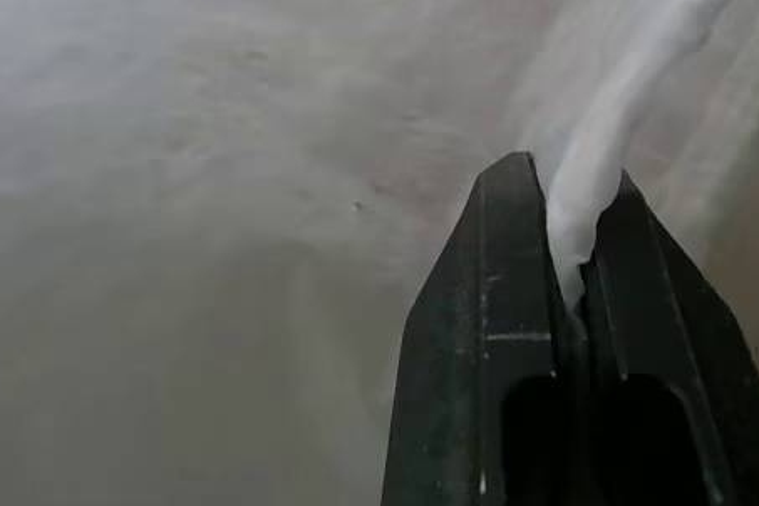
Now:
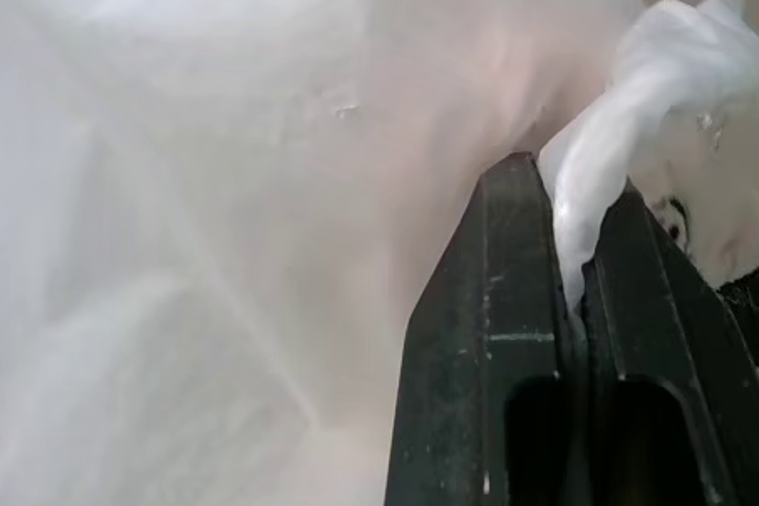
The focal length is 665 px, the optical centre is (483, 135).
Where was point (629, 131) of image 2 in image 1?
moved
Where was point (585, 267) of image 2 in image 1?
on the gripper
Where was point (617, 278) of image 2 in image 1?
on the gripper
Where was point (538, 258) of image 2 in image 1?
on the gripper
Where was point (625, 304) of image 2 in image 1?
on the gripper
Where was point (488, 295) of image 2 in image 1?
on the gripper
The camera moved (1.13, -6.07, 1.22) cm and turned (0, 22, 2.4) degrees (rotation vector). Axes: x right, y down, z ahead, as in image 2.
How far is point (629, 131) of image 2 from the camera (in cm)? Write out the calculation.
In image 1: it moved, so can't triangulate
Depth ~ 7.5 cm
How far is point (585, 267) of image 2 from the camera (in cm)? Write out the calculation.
In image 1: it moves with the camera, so can't triangulate
Depth ~ 6.7 cm
